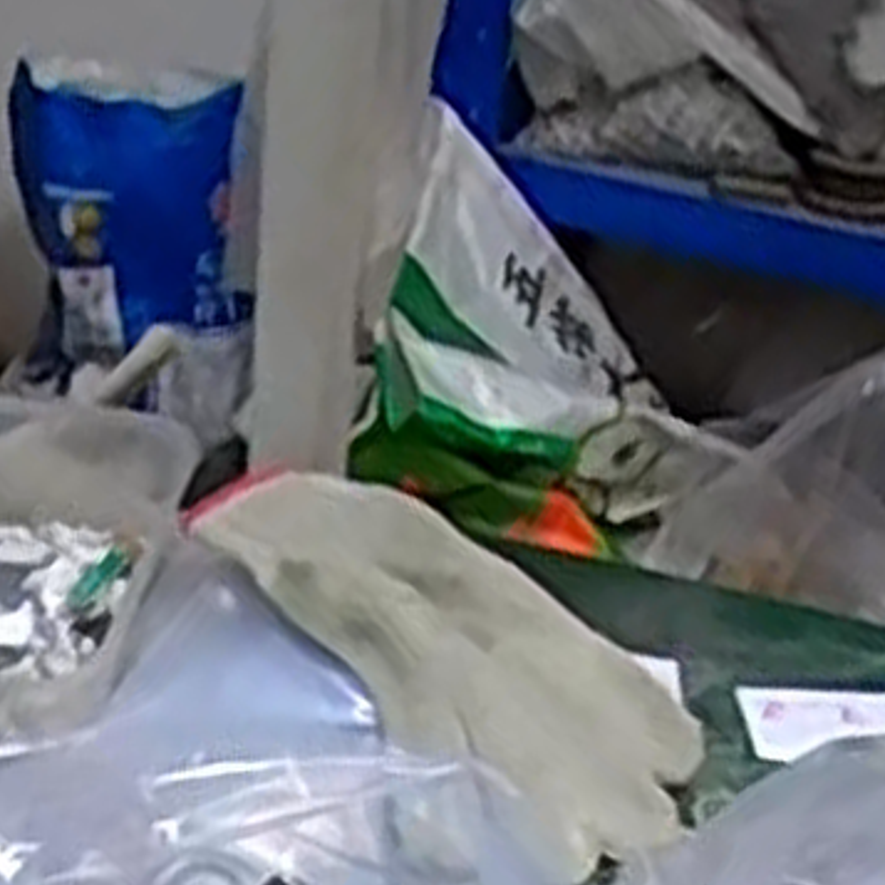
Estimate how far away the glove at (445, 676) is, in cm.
69.1
